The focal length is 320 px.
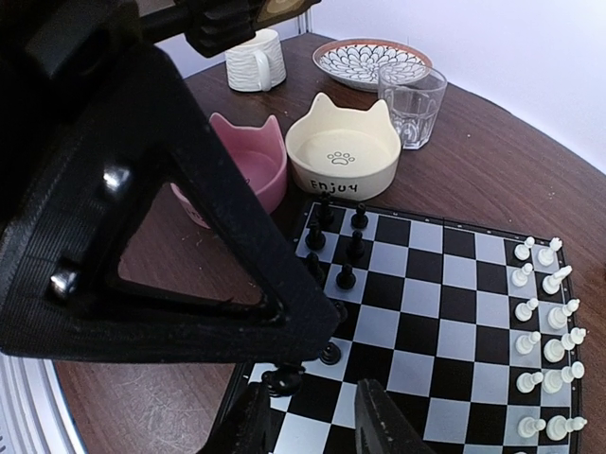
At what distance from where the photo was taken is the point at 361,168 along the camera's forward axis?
1.151ft

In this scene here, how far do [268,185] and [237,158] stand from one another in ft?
0.32

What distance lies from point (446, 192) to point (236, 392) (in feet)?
0.95

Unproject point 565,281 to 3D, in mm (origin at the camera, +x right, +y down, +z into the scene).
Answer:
(248, 55, 237)

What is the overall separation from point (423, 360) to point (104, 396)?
26.4cm

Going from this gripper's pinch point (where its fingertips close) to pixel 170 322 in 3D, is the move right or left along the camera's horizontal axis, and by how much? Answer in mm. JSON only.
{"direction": "left", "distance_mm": 29}

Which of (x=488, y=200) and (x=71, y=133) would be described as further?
(x=488, y=200)

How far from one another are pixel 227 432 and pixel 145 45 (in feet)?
0.27

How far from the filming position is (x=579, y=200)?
1.052 ft

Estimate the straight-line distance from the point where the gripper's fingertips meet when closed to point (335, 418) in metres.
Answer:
0.13

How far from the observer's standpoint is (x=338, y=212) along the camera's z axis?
305 mm

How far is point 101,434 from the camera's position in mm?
189

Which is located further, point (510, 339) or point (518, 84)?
point (518, 84)

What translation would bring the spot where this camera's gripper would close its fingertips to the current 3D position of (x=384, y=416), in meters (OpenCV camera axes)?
(0.018, -0.007, -0.023)

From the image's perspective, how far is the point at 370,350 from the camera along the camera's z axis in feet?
0.72

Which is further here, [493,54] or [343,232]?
[493,54]

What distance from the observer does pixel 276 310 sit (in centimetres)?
7.5

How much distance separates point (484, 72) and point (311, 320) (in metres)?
0.58

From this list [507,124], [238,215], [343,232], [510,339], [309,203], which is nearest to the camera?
[238,215]

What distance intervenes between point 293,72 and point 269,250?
0.56 meters

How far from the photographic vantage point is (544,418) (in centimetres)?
16.6

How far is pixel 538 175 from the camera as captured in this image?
0.35m

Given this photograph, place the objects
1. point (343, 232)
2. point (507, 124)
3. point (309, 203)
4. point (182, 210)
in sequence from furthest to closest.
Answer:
point (507, 124) → point (182, 210) → point (309, 203) → point (343, 232)

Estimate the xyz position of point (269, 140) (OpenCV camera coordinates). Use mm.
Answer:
(-43, -95, 354)

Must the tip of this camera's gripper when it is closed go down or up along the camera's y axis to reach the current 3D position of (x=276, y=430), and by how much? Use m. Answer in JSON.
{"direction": "down", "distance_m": 0.085}

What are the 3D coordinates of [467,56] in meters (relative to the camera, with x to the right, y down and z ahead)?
(0.287, -0.303, 0.475)

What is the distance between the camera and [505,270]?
25.1 cm
